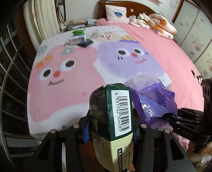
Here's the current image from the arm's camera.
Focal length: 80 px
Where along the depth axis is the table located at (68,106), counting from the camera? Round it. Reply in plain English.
The camera is 23 cm from the table located at (68,106).
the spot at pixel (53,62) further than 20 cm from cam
yep
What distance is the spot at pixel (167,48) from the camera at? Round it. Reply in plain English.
Roughly 93 cm from the viewpoint.
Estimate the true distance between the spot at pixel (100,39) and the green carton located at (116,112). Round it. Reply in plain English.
Roughly 49 cm.
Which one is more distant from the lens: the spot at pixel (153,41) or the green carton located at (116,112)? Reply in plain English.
The spot at pixel (153,41) lies farther out.
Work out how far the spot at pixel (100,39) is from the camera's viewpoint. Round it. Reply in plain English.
I'd estimate 43 cm.
